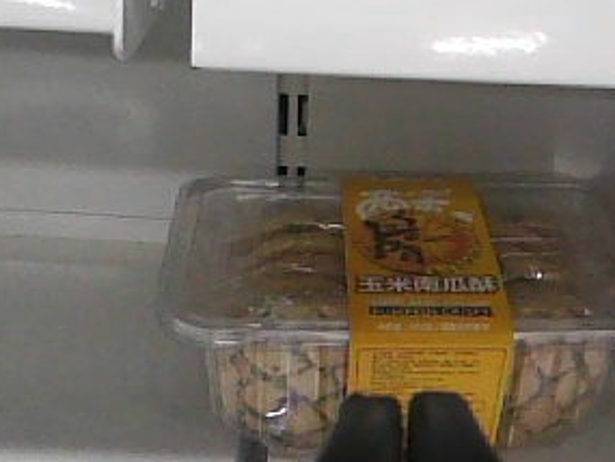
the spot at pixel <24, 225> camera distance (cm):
70.6
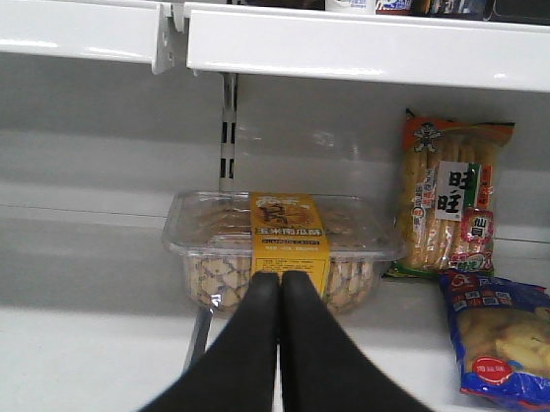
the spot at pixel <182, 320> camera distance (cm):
49.9
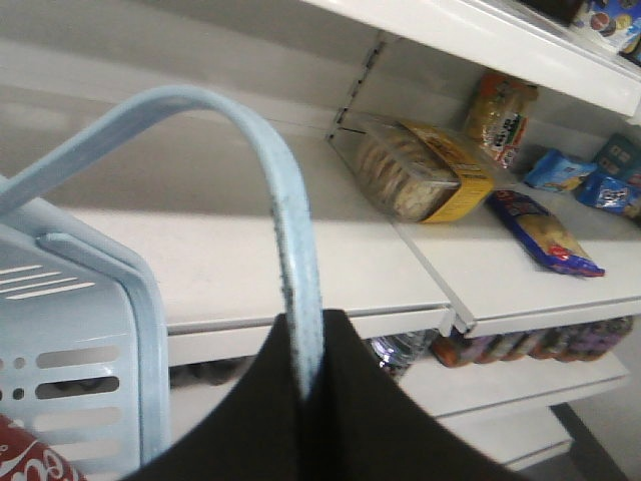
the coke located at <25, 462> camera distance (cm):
26.1
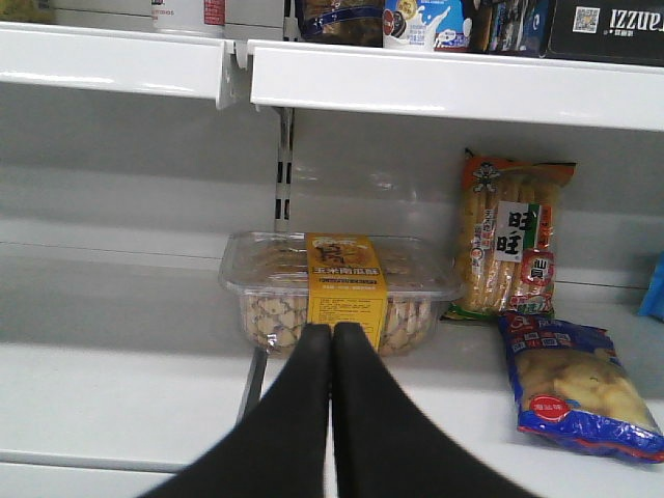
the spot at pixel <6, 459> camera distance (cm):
38.4
